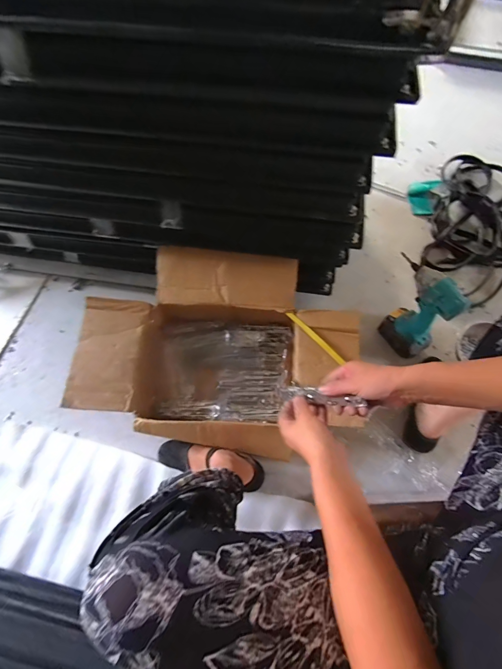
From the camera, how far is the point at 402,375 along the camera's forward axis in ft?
1.42

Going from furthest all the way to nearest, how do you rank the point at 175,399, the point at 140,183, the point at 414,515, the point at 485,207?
the point at 485,207
the point at 175,399
the point at 140,183
the point at 414,515

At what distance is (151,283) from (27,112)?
0.52 meters

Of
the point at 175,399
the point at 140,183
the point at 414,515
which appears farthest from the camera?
the point at 175,399

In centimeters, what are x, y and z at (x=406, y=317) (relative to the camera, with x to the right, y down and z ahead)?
(40.0, -4.4, 84.1)

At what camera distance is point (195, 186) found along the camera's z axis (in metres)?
0.59

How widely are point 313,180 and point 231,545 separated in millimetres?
541

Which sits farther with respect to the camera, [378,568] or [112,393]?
[112,393]

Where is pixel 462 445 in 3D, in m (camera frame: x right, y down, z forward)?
(0.501, 0.262, 0.775)

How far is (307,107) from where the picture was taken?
456 millimetres

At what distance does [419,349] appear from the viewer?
845mm

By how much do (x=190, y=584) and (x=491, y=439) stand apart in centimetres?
43.9

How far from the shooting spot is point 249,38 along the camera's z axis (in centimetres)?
36.7

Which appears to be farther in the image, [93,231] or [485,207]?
[485,207]

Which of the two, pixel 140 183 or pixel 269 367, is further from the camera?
pixel 269 367

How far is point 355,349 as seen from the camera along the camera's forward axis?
0.75 meters

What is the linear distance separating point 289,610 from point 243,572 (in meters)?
0.06

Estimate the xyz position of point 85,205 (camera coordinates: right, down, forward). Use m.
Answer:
(-0.355, -0.278, 0.703)

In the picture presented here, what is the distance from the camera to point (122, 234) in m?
0.76

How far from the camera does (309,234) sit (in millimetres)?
655

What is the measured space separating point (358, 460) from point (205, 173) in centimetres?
70.6

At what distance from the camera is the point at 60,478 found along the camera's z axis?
31.21 inches

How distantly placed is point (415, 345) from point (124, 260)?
0.82m
